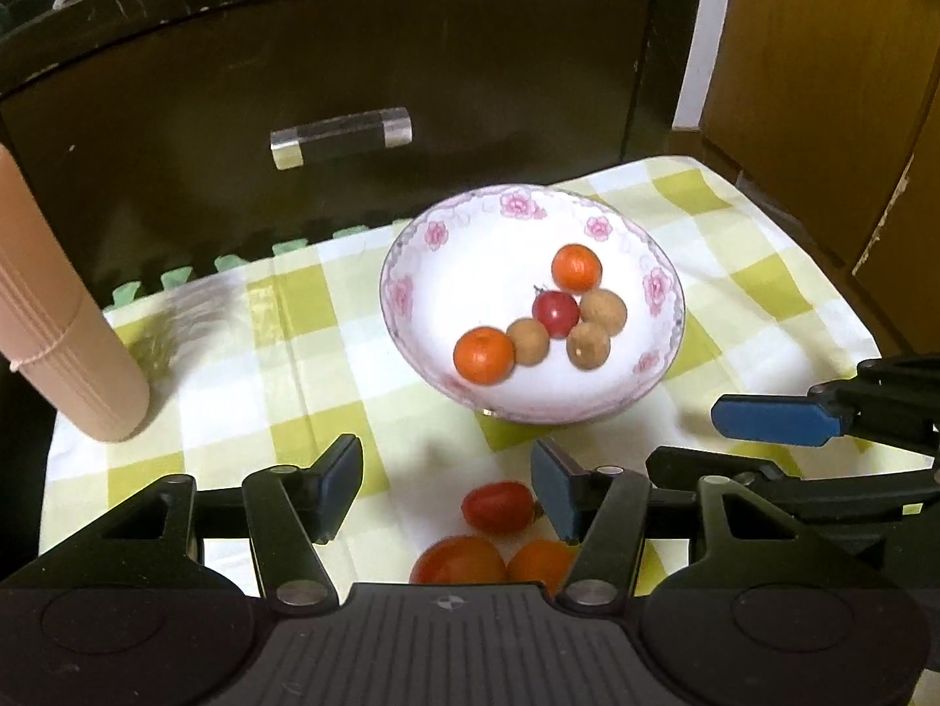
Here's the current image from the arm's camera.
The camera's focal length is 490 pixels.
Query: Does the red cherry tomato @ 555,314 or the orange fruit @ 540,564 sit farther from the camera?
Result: My answer is the red cherry tomato.
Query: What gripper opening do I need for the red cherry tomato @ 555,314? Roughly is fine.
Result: Just about 1 inch.
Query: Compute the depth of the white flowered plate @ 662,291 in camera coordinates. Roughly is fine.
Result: It's 11 inches away.
